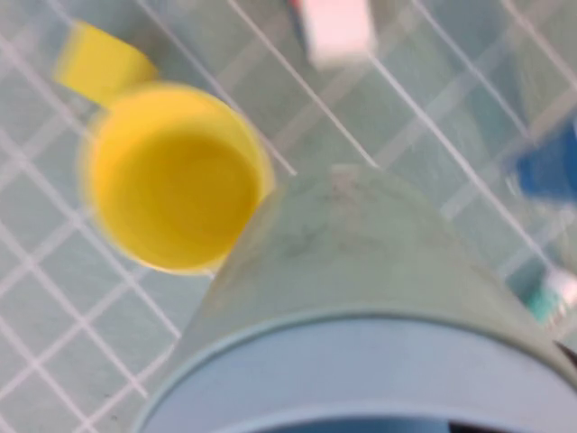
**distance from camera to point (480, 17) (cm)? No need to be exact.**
Approx. 32 cm.

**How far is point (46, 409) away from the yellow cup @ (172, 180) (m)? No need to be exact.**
Approx. 0.16 m.

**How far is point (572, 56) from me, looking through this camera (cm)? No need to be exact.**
Approx. 32 cm.

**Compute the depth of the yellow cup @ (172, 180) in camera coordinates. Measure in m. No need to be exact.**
Approx. 0.30 m.

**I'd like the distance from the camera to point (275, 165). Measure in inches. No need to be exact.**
Approx. 13 in.

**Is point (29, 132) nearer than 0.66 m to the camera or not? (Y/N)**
Y.

